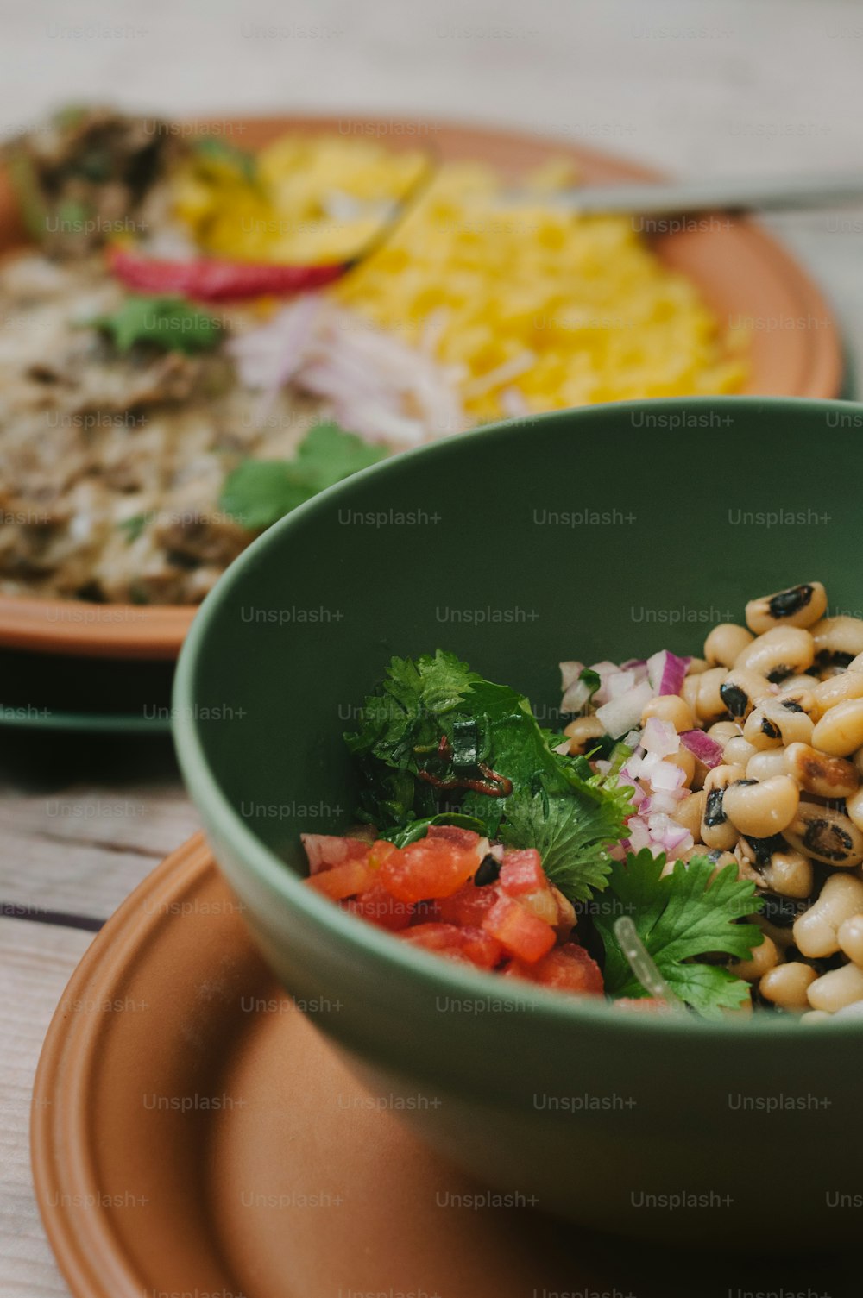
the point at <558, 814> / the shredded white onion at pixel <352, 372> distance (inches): 9.9
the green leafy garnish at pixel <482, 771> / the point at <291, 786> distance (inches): 1.3
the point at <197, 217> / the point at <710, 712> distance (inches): 12.7
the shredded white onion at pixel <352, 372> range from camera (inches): 20.8
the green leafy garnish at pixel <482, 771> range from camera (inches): 12.4
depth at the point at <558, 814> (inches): 11.9
